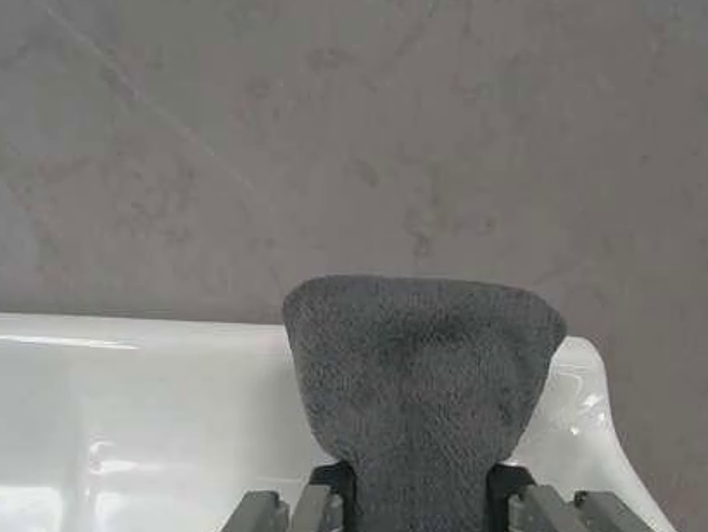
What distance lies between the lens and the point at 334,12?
25.4 centimetres

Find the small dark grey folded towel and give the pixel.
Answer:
(423, 392)

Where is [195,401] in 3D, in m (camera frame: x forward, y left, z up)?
(0.263, 0.062, -0.054)

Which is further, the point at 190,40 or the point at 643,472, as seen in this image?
the point at 643,472

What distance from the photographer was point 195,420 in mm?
260

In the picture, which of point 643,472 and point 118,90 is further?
point 643,472

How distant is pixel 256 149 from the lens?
267 millimetres

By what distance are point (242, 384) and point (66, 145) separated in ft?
0.367

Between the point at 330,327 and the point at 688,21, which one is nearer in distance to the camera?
the point at 330,327

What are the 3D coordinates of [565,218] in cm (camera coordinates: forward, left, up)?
(28.7, -9.1, 2.0)

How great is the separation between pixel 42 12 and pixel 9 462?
17.1 cm

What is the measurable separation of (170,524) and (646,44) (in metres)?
0.258

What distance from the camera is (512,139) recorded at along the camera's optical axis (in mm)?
274

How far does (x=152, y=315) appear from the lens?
286 millimetres

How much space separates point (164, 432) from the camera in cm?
25.8

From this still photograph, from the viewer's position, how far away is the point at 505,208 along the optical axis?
0.928 ft

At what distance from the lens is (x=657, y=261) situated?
11.68 inches

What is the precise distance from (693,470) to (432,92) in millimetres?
240
